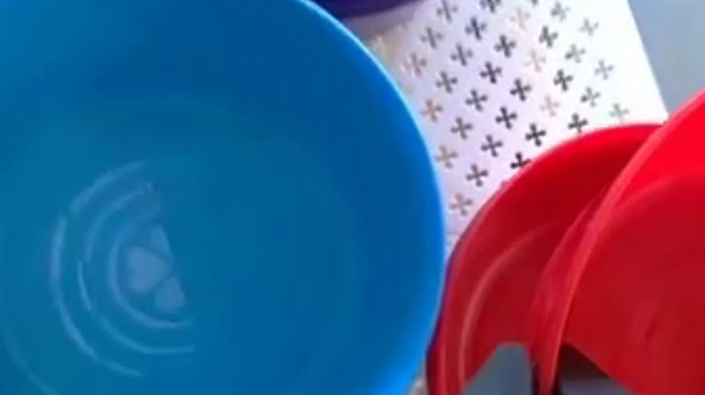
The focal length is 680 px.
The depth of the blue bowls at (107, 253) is 18 cm.
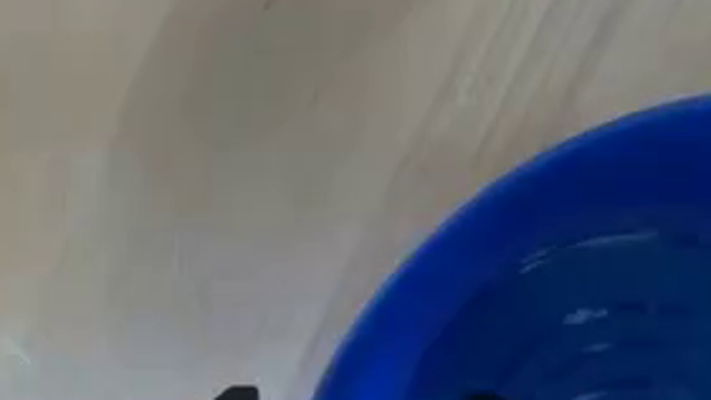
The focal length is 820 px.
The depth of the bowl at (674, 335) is 13 cm.
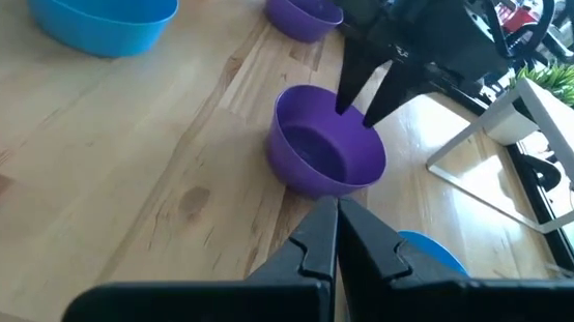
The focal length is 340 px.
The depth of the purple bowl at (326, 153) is 35 cm.
